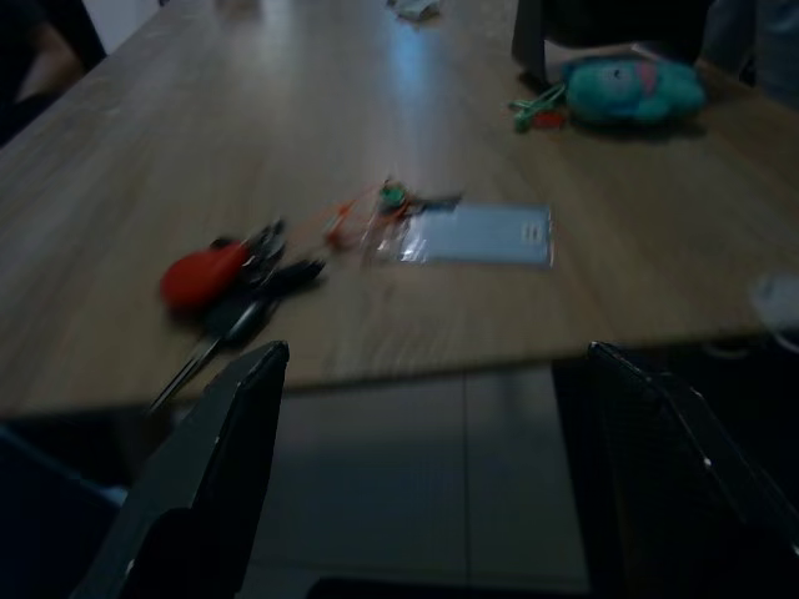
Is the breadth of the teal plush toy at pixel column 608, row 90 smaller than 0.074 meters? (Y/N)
Y
